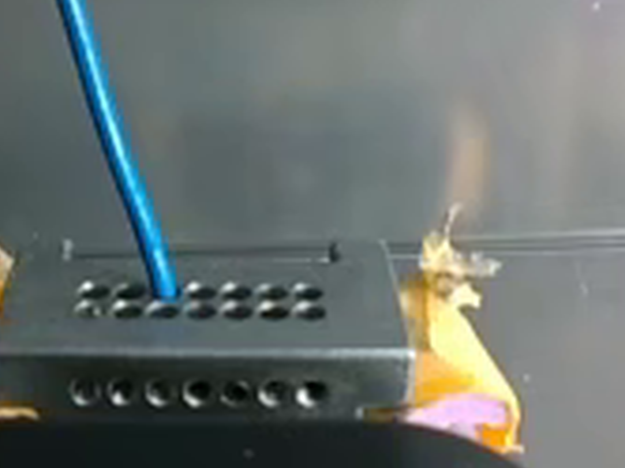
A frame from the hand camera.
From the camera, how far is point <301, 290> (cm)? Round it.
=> 12cm
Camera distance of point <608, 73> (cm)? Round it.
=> 22cm
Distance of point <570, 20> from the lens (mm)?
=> 219mm
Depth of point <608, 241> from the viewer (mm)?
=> 228mm
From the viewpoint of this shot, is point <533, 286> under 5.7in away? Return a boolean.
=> false
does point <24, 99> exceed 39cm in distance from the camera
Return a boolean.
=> false
